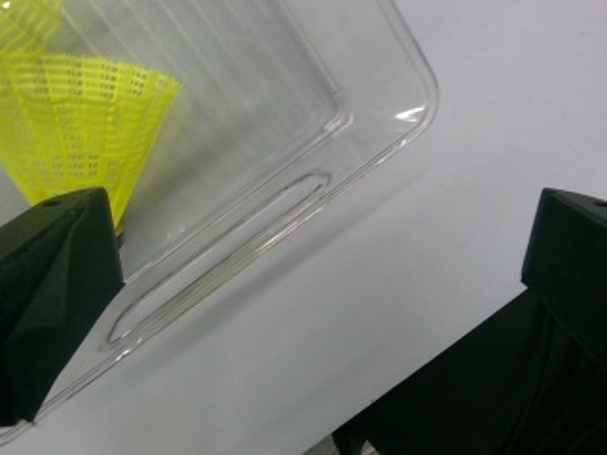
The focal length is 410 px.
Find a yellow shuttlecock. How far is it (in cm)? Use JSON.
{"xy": [65, 112], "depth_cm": 14.2}
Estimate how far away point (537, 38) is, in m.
0.190
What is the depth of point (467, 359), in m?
0.296
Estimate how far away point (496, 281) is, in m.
0.217
